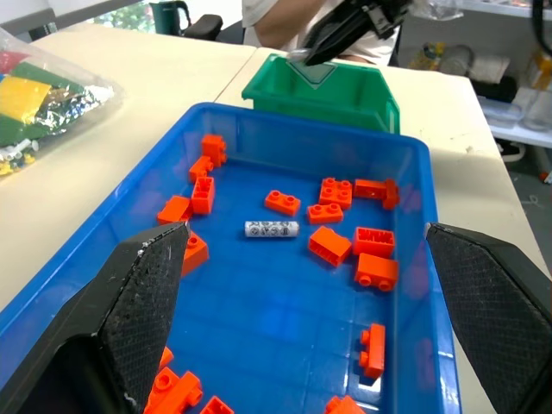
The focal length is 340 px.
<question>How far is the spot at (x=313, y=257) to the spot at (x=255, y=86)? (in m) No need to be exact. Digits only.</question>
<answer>0.20</answer>
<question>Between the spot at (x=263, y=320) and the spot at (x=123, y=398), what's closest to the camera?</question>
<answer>spot at (x=123, y=398)</answer>
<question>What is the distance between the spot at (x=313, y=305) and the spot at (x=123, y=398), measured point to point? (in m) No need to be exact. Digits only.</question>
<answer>0.20</answer>
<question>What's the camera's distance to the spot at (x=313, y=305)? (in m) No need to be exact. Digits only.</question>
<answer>0.25</answer>
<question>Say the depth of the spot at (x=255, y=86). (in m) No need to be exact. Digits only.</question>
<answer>0.36</answer>
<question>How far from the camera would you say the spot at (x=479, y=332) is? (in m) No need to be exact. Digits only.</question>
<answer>0.07</answer>
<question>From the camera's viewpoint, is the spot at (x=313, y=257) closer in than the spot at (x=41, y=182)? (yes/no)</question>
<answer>Yes.</answer>
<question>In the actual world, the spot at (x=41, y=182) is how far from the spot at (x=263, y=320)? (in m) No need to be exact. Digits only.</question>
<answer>0.30</answer>
